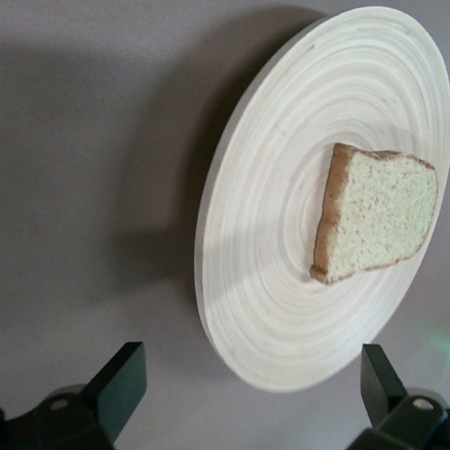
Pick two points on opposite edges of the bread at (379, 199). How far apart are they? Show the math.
Real span ≈ 10.9 cm
Edges: (367, 269), (388, 151)
Span in pixels = √((388 − 367)² + (269 − 151)²) = 120 px
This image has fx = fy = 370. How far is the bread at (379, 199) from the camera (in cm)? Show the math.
Depth = focal length × real span ÷ span in pixels = 370 × 10.9 ÷ 120 = 33.6 cm
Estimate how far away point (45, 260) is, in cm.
18.4
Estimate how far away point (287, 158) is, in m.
0.253
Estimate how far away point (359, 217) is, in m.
0.314
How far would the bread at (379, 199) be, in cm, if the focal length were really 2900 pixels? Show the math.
Depth = focal length × real span ÷ span in pixels = 2900 × 10.9 ÷ 120 = 263.4 cm
